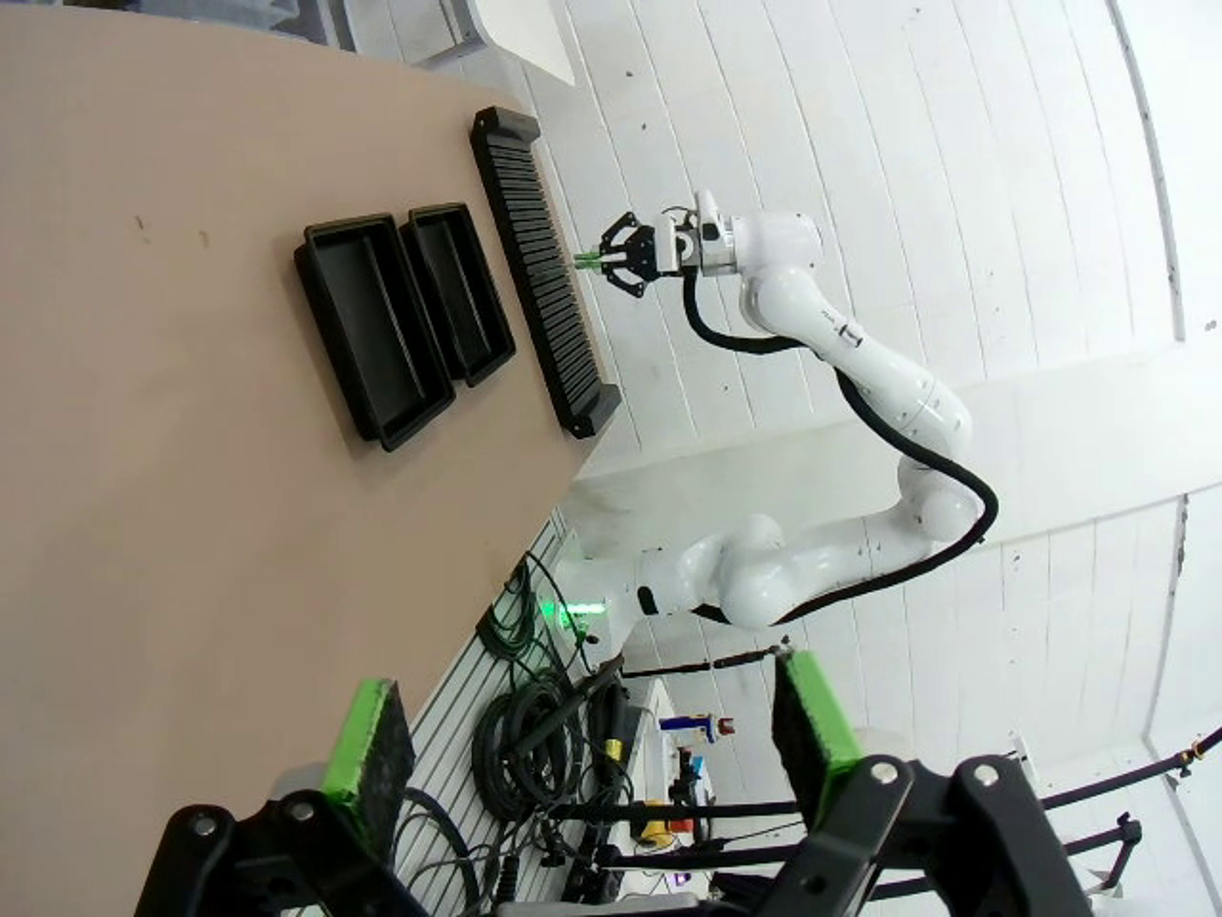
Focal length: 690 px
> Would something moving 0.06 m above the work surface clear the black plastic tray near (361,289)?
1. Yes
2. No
1.
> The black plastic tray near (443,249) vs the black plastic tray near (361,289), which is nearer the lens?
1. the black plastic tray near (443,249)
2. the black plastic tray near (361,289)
2.
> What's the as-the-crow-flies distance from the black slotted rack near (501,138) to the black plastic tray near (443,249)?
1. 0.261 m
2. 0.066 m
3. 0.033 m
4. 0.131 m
1.
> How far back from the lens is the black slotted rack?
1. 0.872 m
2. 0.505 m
1.
